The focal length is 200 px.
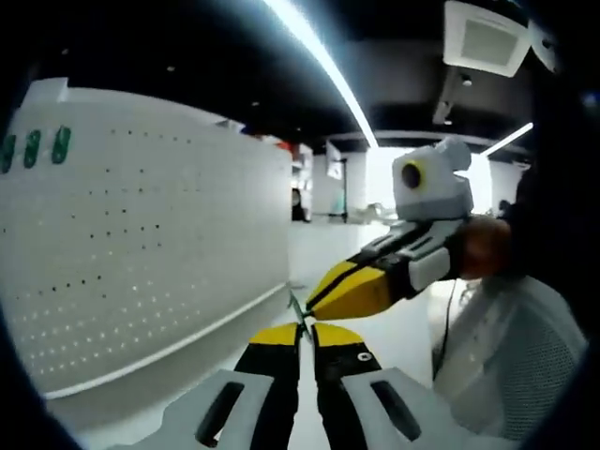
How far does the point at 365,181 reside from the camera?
195.43 inches

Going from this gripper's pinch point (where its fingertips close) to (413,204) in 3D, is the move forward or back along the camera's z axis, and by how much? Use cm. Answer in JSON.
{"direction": "forward", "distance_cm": 3.3}

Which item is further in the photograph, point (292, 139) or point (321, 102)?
point (292, 139)

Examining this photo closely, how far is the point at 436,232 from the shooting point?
127 millimetres

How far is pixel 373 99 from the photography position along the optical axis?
118.05 inches

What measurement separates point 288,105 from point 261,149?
3336 millimetres

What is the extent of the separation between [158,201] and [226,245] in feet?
0.508

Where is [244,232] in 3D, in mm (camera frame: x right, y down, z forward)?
(-118, 6, 389)

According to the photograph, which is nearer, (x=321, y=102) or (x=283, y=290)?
(x=283, y=290)

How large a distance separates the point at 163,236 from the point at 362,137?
5073mm

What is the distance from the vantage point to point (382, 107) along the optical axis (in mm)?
3219

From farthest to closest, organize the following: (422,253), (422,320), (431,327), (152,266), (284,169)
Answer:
1. (284,169)
2. (422,320)
3. (431,327)
4. (152,266)
5. (422,253)

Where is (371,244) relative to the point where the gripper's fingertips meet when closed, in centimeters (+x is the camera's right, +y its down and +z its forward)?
(6.4, -3.7, 4.6)

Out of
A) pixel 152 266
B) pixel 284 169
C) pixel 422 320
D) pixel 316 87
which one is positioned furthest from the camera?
pixel 316 87

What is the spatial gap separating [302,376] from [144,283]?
0.830 feet

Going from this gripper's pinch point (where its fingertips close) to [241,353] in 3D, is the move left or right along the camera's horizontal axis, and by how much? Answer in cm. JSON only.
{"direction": "left", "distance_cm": 9.5}

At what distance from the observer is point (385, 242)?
160 millimetres

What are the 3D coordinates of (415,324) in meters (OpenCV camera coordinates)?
(0.225, 0.190, 0.318)

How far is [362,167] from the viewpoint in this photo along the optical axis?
16.546 ft

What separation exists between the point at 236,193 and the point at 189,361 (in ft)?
1.012

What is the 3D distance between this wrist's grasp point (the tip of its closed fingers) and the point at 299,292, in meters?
0.391

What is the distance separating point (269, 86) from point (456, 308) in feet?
10.633

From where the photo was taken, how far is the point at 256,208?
417mm

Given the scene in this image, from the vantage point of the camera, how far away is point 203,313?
0.299 metres

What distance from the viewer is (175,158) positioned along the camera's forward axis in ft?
0.775

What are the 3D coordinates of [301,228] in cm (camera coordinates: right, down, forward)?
(-1.1, -0.7, 161.9)

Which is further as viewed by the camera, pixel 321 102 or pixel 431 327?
pixel 321 102
